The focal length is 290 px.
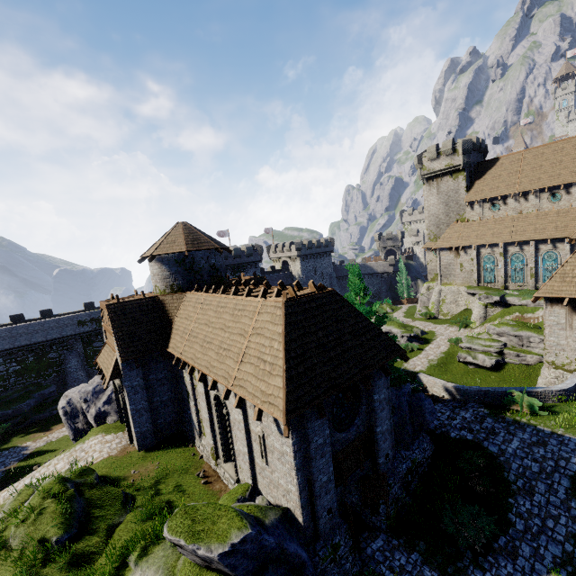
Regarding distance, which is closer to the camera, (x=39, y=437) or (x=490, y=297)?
(x=39, y=437)

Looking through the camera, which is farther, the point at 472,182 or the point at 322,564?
the point at 472,182

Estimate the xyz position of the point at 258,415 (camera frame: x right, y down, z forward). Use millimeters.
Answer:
(-1020, 4443, 10047)

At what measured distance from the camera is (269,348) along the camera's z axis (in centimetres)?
1076

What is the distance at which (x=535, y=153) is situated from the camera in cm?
3662

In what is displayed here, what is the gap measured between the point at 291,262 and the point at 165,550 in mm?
54314

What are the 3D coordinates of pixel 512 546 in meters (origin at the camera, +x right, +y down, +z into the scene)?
(9.02, 10.40, 11.57)

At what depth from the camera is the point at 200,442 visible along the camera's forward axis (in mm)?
16906

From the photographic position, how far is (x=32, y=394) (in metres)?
32.9

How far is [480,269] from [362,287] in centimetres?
3056

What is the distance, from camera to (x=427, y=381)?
2120 cm

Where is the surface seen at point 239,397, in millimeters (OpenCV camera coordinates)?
(-1857, 4218, 11109)

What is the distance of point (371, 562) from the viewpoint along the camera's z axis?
11391mm

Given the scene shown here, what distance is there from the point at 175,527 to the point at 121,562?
405 cm

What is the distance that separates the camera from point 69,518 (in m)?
11.9

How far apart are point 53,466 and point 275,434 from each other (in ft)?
58.7

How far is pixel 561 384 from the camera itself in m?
18.3

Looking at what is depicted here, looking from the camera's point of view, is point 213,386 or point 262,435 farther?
point 213,386

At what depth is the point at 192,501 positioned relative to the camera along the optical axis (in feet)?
44.2

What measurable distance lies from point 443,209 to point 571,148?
14539 mm

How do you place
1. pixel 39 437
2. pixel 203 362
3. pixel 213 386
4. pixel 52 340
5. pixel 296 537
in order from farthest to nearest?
1. pixel 52 340
2. pixel 39 437
3. pixel 203 362
4. pixel 213 386
5. pixel 296 537

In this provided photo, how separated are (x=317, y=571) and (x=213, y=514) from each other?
4.35 m

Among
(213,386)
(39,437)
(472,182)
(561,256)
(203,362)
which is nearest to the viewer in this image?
(213,386)
